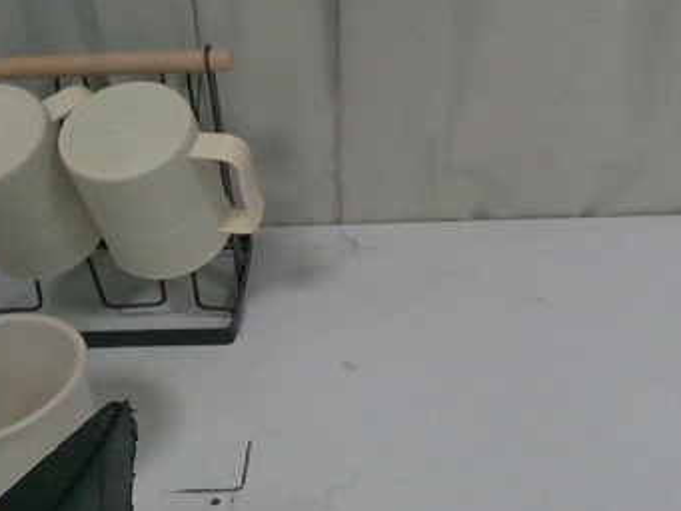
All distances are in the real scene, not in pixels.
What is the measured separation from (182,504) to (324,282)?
0.211 metres

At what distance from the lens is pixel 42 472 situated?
0.085 metres

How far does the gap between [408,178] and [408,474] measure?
25.9 centimetres

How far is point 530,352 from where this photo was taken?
50.7 cm

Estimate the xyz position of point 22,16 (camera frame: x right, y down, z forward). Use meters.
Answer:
(-0.211, -0.159, 0.526)

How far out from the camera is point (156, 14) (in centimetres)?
52.3

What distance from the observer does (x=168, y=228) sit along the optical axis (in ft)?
1.507

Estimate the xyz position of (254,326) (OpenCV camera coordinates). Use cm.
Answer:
(-5.8, 4.8, 54.4)

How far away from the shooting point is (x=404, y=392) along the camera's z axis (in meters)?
0.481

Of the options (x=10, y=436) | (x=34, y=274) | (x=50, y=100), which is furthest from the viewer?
(x=34, y=274)

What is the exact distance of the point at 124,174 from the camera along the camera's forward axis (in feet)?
1.380

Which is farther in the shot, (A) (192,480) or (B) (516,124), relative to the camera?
(B) (516,124)

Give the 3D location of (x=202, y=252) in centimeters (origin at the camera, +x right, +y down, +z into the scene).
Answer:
(-8.4, -0.2, 48.8)

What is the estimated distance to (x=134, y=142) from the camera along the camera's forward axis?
430 millimetres

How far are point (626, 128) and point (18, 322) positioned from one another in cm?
43.4

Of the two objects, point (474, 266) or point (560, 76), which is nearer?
point (560, 76)

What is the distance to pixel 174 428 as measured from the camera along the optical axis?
465 mm

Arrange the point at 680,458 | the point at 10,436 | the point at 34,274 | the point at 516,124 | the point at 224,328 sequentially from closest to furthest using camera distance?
the point at 10,436
the point at 680,458
the point at 34,274
the point at 224,328
the point at 516,124

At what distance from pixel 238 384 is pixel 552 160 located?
293 mm

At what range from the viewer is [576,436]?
0.446 meters

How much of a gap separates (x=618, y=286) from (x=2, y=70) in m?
0.433

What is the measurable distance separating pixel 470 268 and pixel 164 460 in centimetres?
26.4

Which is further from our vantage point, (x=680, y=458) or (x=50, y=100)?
(x=50, y=100)
